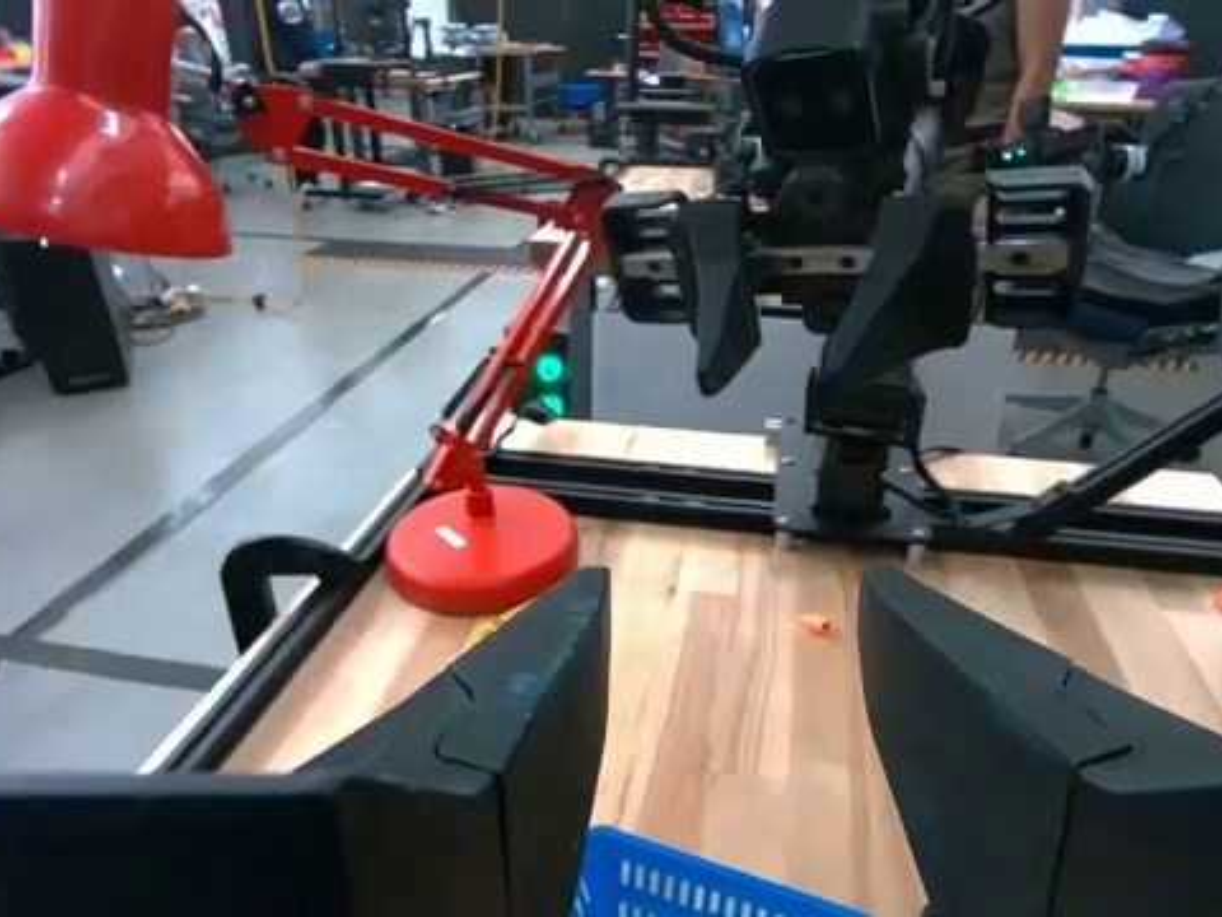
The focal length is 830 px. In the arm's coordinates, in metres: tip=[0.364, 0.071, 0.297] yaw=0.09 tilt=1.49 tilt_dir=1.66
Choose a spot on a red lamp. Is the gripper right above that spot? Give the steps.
Red lamp: at (75, 169)
Going straight down, the gripper lands: below the image
Gap right in the image ≈ -0.279 m
Gap up in the image ≈ 0.299 m
Image right, in the arm's axes = (cos(yaw), sin(yaw)) = (cos(0.09), sin(0.09)) = (0.996, 0.090)
Image up, in the arm's axes = (-sin(yaw), cos(yaw)) = (-0.090, 0.996)
Move = gap right * image right + gap up * image up = -0.279 * (0.996, 0.090) + 0.299 * (-0.090, 0.996) = (-0.305, 0.273) m
Target = tip + move = (0.364, 0.071) + (-0.305, 0.273) = (0.059, 0.344) m
Distance to move = sqrt((-0.305)^2 + 0.273^2) = 0.409 m
Lined up (within 0.02 m)? 0.409 >= 0.02, so no
